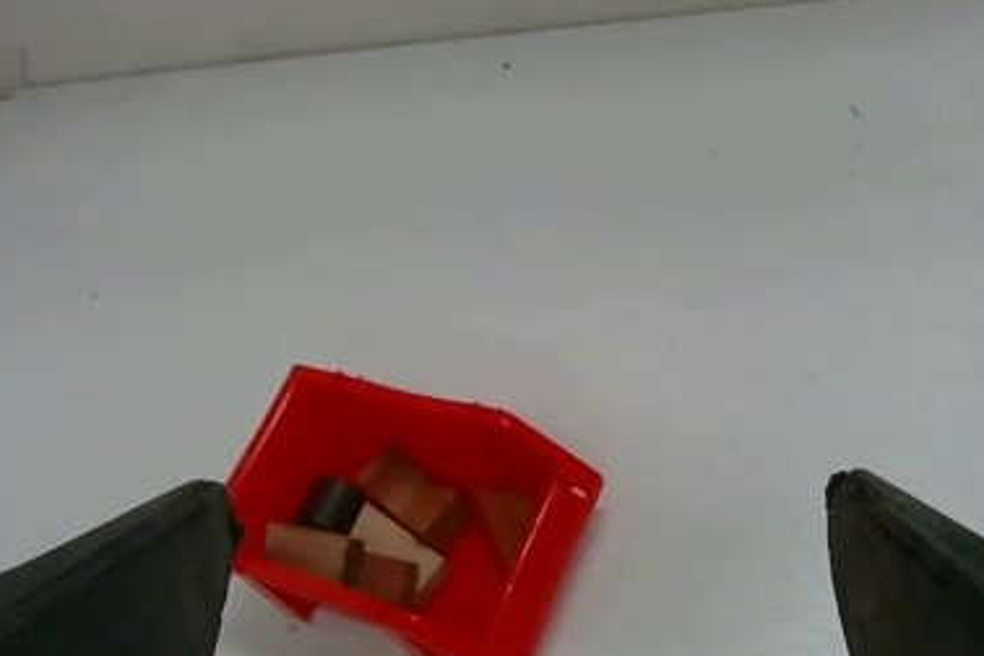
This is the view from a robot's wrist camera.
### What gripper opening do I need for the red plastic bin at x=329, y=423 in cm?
11.6 cm

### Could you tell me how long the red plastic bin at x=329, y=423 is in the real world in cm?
18.2 cm

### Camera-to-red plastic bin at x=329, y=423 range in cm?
58.3 cm

